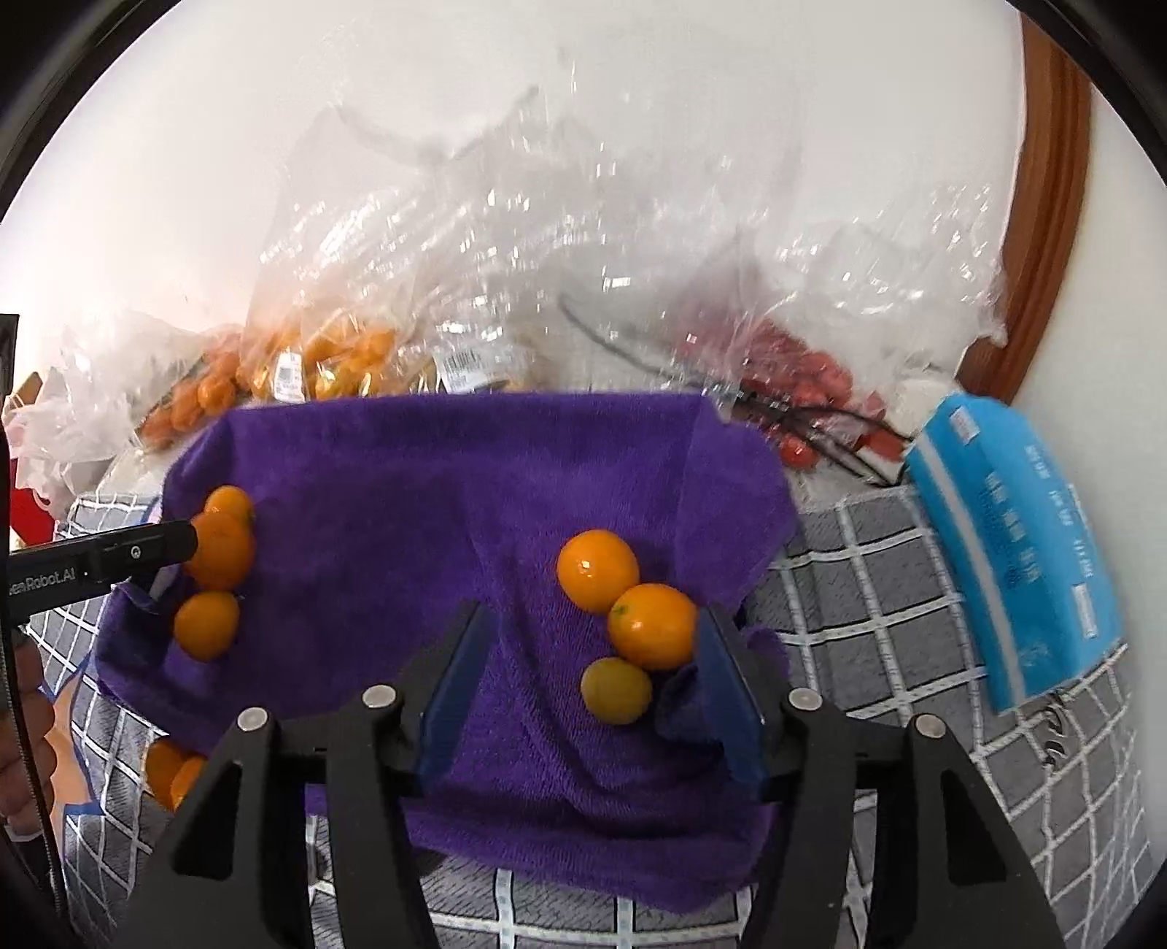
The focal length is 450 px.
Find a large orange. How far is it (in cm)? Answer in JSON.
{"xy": [654, 617], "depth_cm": 15.1}
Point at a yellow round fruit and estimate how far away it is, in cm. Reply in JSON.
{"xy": [618, 693], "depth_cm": 14.4}
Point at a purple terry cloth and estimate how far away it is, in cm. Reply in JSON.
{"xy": [402, 509], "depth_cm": 22.1}
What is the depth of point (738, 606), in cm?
15.1
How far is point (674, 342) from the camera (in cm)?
22.4
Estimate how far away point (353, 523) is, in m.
0.216
